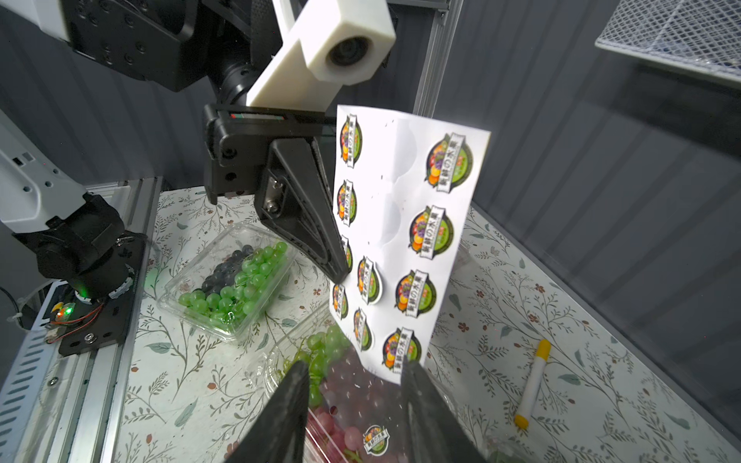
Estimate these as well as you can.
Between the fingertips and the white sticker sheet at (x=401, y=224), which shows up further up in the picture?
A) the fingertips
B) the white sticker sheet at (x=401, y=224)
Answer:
B
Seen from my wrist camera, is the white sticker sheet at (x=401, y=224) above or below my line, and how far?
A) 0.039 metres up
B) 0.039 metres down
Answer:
A
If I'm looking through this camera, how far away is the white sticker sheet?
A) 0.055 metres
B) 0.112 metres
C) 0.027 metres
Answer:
B
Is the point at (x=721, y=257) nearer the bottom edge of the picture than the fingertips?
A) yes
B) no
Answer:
B
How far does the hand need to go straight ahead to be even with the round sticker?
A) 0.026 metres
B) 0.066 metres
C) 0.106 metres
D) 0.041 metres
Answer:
B
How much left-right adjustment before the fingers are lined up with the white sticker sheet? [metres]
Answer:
0.017 metres right
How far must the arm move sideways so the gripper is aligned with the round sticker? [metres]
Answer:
0.014 metres right
